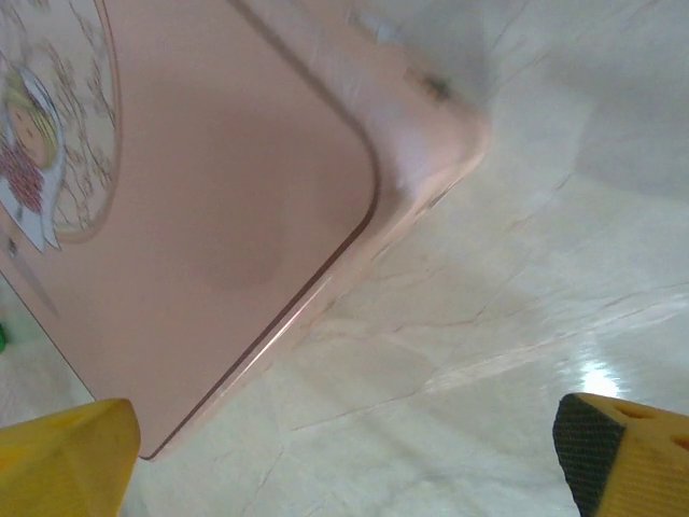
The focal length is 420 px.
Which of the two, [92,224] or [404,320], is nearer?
[92,224]

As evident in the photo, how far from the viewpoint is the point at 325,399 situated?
0.230m

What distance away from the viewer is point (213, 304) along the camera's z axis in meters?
0.122

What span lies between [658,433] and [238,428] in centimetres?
25.9

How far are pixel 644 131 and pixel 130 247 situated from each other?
161 mm

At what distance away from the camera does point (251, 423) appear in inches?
10.75

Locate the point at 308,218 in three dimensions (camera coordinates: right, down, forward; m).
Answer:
(-0.007, -0.009, 0.095)

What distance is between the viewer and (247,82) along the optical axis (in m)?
0.093

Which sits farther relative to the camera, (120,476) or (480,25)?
(480,25)

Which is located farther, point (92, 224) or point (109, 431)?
point (92, 224)

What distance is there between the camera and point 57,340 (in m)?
0.188

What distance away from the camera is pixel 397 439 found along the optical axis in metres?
0.211

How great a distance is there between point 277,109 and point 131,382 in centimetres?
12.7

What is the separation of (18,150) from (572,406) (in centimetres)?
19.2

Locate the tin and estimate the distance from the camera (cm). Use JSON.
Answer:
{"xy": [215, 217], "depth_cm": 11.0}

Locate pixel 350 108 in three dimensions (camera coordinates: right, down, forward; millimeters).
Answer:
(2, -29, 82)

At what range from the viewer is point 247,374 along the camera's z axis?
12.9cm

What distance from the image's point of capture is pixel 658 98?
0.120 m
